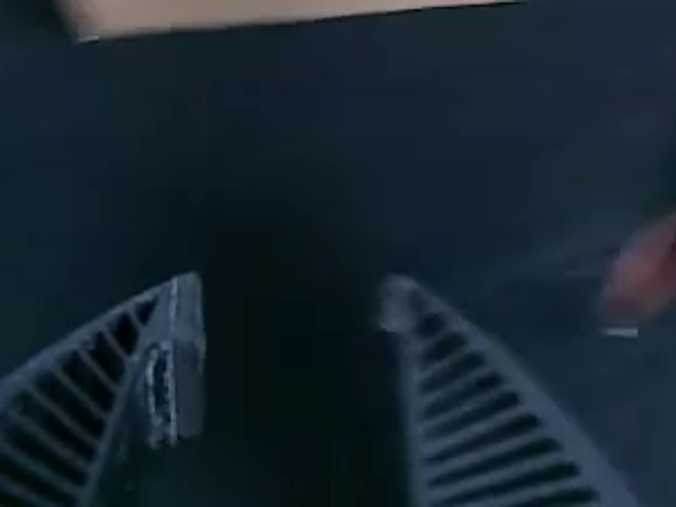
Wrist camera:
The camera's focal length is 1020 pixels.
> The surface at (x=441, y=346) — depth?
Maybe 11.4 centimetres.
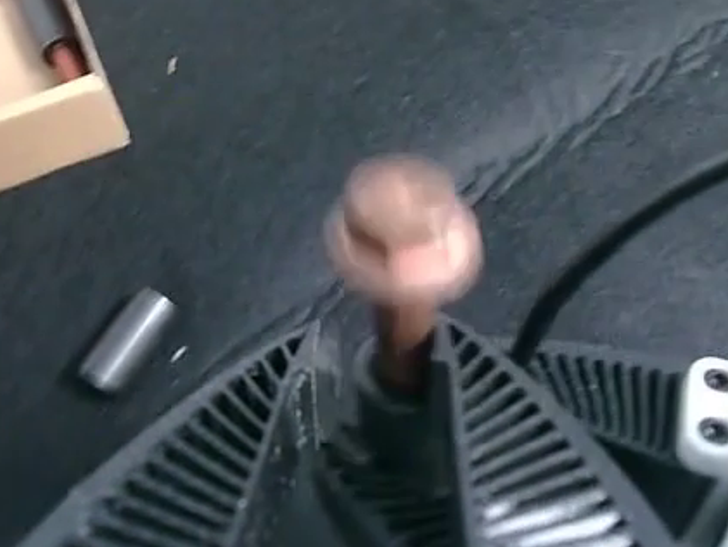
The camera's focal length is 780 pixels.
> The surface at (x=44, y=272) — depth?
Maybe 26.8 centimetres.
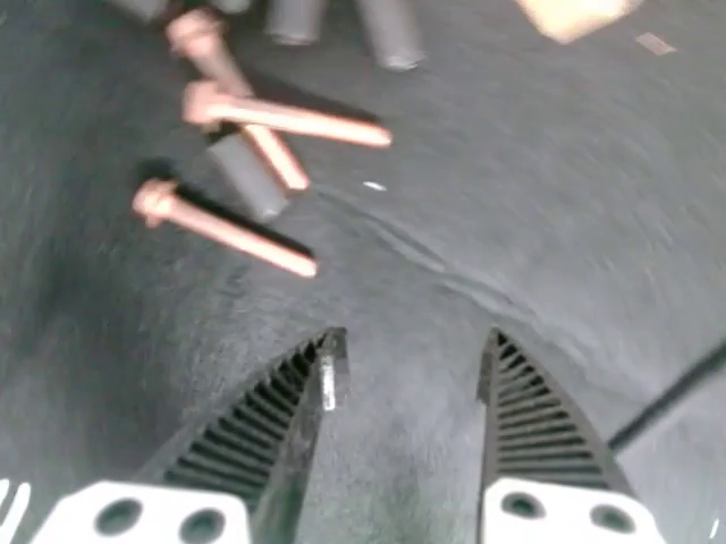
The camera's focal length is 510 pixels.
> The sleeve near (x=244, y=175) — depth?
Maybe 21.1 centimetres.
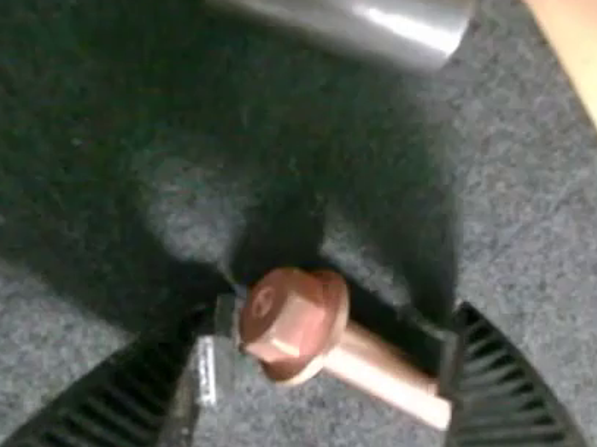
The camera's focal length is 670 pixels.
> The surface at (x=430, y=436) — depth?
Maybe 12.4 centimetres.
